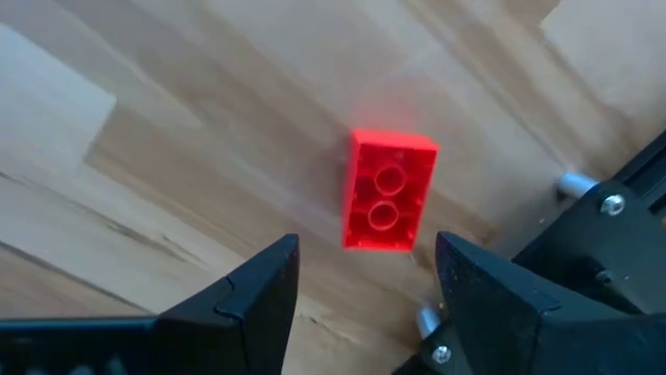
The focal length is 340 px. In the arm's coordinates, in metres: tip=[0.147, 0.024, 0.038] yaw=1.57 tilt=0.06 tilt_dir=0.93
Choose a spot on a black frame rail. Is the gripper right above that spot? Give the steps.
Black frame rail: at (603, 240)
Going straight down, the gripper lands at: (362, 202)
Gap right in the image ~ 0.113 m
Gap up in the image ~ -0.023 m
Image right, in the arm's axes = (cos(yaw), sin(yaw)) = (cos(1.57), sin(1.57)) = (0.001, 1.000)
Image up, in the arm's axes = (-sin(yaw), cos(yaw)) = (-1.000, 0.001)
Move = gap right * image right + gap up * image up = 0.113 * (0.001, 1.000) + (-0.023) * (-1.000, 0.001) = (0.023, 0.113) m
New position = tip + move = (0.147, 0.024) + (0.023, 0.113) = (0.170, 0.137) m
Length of the move = sqrt(0.023**2 + 0.113**2) = 0.115 m
Lined up (within 0.02 m)? 0.115 >= 0.02, so no
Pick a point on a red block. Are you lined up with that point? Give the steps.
Red block: at (387, 192)
Going straight down, the gripper lands at: (362, 202)
Gap right in the image ~ 0.010 m
Gap up in the image ~ 0.004 m
Image right, in the arm's axes = (cos(yaw), sin(yaw)) = (cos(1.57), sin(1.57)) = (0.001, 1.000)
Image up, in the arm's axes = (-sin(yaw), cos(yaw)) = (-1.000, 0.001)
Move = gap right * image right + gap up * image up = 0.010 * (0.001, 1.000) + 0.004 * (-1.000, 0.001) = (-0.004, 0.010) m
New position = tip + move = (0.147, 0.024) + (-0.004, 0.010) = (0.143, 0.034) m
Length of the move = sqrt((-0.004)**2 + 0.010**2) = 0.011 m
Lined up (within 0.02 m)? 0.011 < 0.02, so yes
